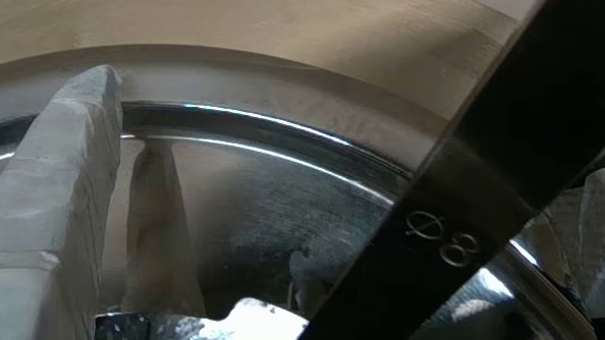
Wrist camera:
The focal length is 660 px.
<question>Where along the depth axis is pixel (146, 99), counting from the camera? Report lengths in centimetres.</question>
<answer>Roughly 11.7 cm from the viewpoint.</answer>
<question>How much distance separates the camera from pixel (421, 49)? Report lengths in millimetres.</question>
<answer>The depth is 129 mm.</answer>
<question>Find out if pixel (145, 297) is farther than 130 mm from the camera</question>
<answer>no</answer>
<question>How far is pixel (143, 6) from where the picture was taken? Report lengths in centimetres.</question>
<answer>Approximately 13.3 cm.</answer>
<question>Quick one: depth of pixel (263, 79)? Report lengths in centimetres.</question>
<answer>About 12.5 cm from the camera.</answer>
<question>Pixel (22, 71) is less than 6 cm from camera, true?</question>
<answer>no</answer>
